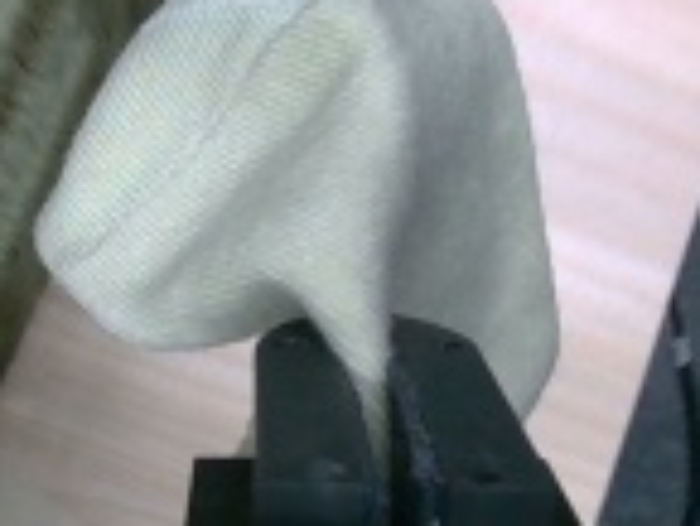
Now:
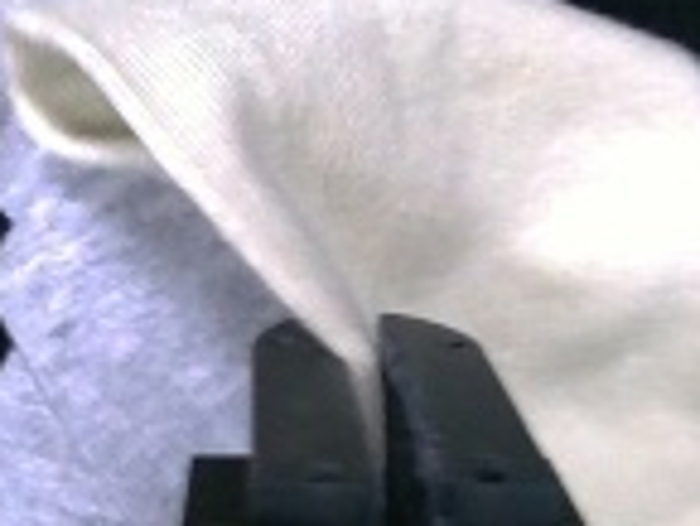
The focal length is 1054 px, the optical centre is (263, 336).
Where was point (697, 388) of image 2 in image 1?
out of view
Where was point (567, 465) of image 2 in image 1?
out of view
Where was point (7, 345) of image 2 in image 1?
out of view
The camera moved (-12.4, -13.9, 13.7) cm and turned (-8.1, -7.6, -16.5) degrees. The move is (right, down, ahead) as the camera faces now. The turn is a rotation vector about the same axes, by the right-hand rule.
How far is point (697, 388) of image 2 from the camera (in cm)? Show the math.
Match in image 1: out of view, so can't triangulate
Depth ~ 11.8 cm
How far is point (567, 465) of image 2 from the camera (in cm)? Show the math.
Match in image 1: out of view, so can't triangulate
Depth ~ 11.6 cm
